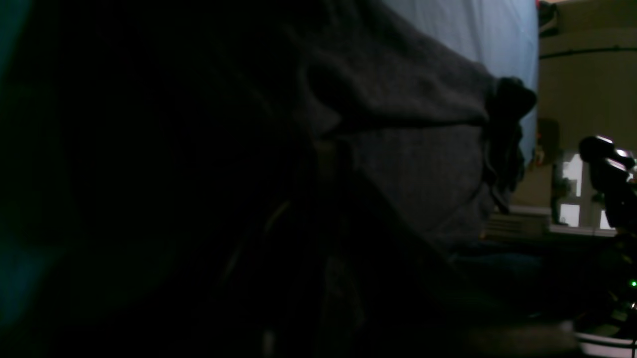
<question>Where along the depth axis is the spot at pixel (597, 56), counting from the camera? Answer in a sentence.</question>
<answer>The spot at pixel (597, 56) is at a depth of 1.110 meters.</answer>
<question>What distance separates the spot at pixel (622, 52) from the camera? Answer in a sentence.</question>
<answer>The spot at pixel (622, 52) has a depth from the camera of 1.067 meters.</answer>
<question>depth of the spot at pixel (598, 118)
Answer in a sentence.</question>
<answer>The spot at pixel (598, 118) is at a depth of 1.138 meters.</answer>
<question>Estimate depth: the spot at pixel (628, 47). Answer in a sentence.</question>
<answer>By my estimate, the spot at pixel (628, 47) is 1.056 meters from the camera.</answer>
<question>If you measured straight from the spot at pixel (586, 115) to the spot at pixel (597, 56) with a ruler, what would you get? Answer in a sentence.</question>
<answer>The segment joining the spot at pixel (586, 115) and the spot at pixel (597, 56) has a length of 0.243 meters.</answer>
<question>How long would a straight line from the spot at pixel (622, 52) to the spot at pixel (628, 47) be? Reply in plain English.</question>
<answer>Straight-line distance, the spot at pixel (622, 52) to the spot at pixel (628, 47): 0.025 meters.</answer>
